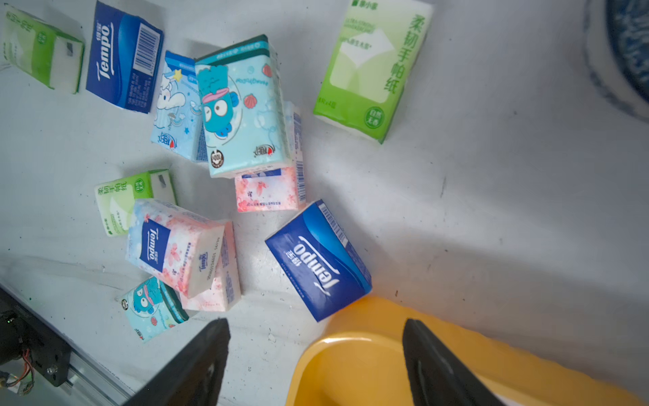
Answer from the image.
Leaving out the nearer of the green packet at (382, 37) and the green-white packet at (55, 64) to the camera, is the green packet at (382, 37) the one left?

no

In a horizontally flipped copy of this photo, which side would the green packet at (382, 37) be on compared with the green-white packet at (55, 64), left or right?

left

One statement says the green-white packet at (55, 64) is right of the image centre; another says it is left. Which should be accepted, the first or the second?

the second

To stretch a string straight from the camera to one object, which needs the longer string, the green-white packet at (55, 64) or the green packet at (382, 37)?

the green-white packet

